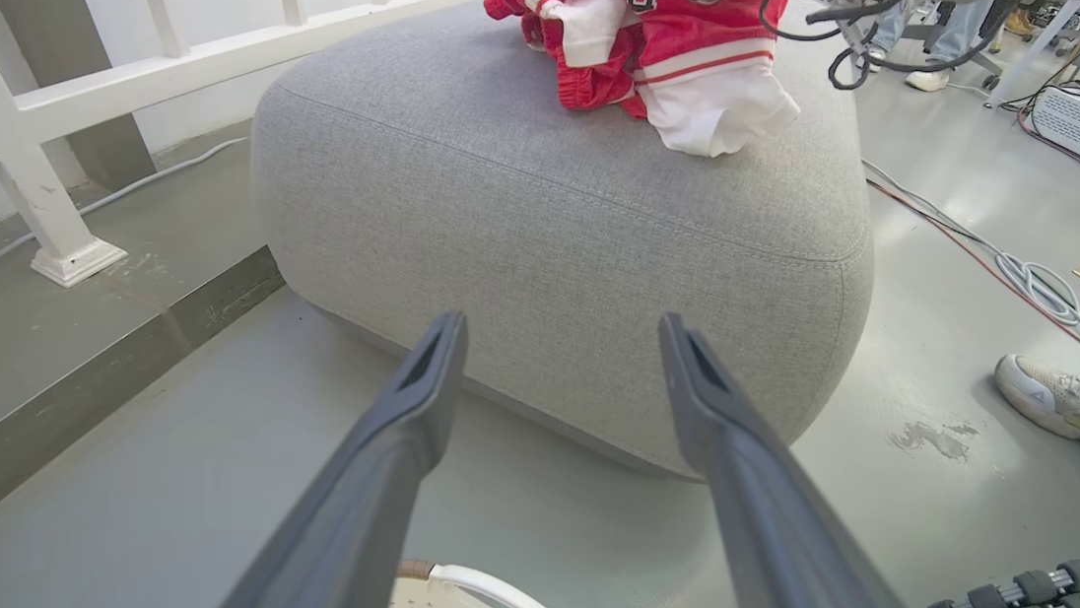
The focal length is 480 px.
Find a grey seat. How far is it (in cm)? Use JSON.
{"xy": [456, 197], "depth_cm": 34.6}
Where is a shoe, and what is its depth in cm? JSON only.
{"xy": [1061, 402], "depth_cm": 63.0}
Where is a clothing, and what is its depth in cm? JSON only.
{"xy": [965, 23], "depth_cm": 193.4}
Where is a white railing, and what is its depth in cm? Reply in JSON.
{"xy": [180, 77], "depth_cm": 55.4}
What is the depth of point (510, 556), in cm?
44.3
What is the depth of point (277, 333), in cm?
59.1
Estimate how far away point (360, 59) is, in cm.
39.9
